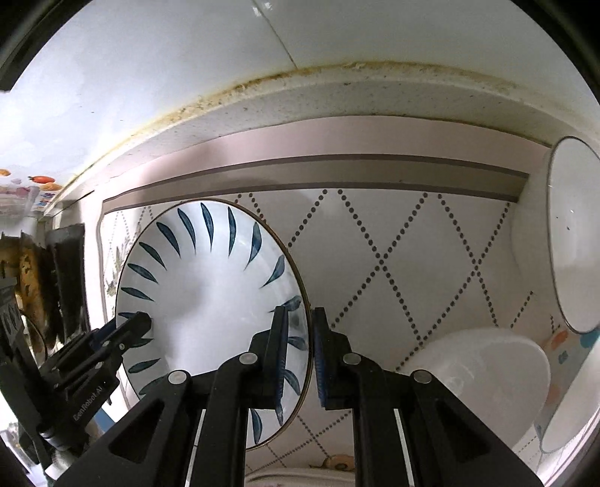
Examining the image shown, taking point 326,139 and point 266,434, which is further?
point 326,139

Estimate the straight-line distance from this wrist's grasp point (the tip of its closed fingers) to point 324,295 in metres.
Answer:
0.029

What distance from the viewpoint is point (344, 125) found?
13.9cm

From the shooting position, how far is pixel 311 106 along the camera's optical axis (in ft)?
0.420

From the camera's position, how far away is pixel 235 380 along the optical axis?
63mm

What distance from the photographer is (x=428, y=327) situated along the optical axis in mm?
129

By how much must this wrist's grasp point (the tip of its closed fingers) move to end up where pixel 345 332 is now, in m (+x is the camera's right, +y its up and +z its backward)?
(0.031, -0.015, -0.018)

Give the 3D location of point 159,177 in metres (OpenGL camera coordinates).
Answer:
(-0.147, 0.083, -0.204)

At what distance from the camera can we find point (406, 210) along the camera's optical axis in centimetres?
13.3

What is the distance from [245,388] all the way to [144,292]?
0.151 m

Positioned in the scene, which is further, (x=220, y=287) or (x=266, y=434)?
(x=220, y=287)

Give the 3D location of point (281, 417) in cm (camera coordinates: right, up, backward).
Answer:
(-1.0, -9.7, -11.3)

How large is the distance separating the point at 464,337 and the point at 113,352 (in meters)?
0.268

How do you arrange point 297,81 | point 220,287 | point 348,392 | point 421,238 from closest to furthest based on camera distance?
point 348,392 → point 297,81 → point 421,238 → point 220,287

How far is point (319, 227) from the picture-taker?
0.152m

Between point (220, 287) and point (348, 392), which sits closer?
point (348, 392)

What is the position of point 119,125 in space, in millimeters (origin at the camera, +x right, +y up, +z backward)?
(-163, 119, -138)

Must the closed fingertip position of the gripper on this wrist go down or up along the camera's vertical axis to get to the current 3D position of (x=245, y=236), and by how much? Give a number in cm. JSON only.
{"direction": "up", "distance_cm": 4.8}

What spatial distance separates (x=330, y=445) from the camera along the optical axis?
0.497 ft

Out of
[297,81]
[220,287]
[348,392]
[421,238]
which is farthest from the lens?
[220,287]

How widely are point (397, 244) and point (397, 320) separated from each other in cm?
4.9

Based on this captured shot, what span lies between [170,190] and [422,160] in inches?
8.69

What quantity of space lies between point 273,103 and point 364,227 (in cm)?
10.1

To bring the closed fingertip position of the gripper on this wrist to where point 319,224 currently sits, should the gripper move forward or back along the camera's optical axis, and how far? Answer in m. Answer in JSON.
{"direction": "forward", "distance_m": 0.022}

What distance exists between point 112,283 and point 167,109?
0.822 feet

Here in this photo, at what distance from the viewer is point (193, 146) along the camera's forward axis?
0.597ft

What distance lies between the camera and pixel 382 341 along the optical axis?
139 millimetres
